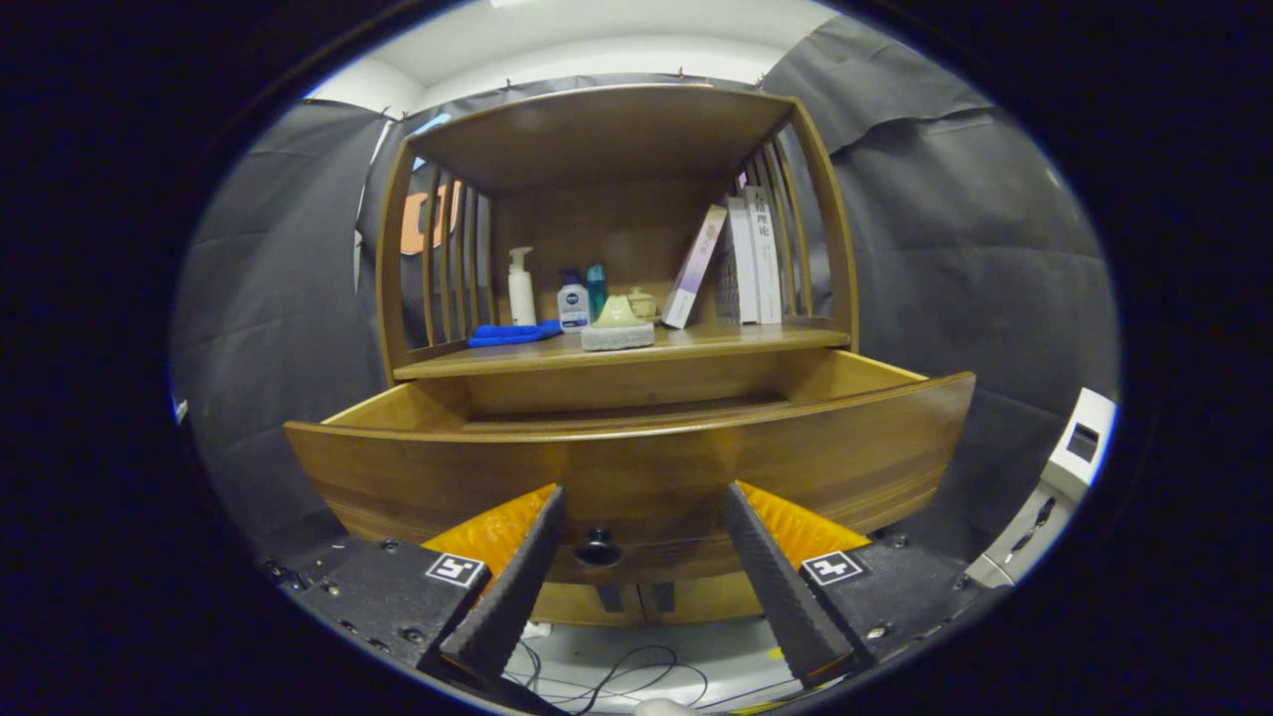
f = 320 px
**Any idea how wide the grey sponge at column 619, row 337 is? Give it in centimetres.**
6.2 cm

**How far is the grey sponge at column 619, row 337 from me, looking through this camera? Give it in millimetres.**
311 mm

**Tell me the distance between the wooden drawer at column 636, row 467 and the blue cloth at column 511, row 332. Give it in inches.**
17.5 in

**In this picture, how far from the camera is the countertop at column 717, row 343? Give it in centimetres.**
31.9 cm

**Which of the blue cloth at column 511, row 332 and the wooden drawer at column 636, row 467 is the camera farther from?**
the blue cloth

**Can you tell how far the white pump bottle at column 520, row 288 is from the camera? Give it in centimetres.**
55.5 cm

